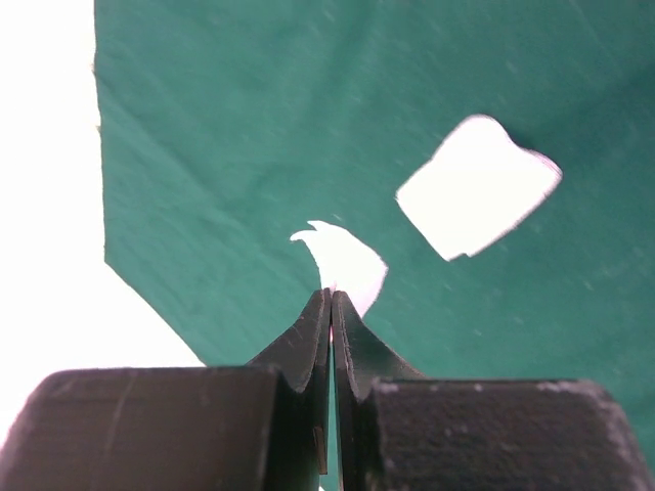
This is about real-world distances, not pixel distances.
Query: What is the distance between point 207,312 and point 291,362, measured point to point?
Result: ~39.2 cm.
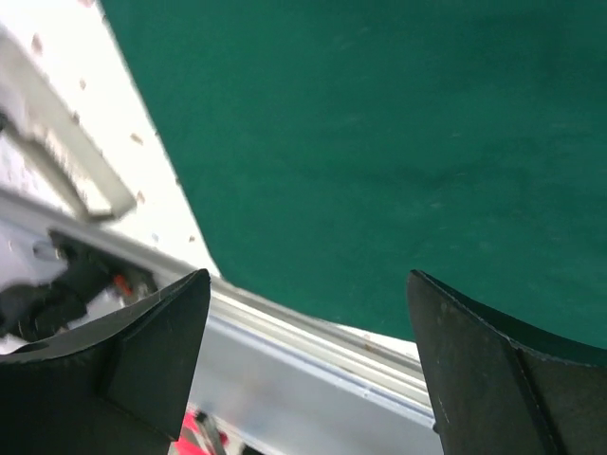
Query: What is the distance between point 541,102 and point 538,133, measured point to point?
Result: ~1.7 cm.
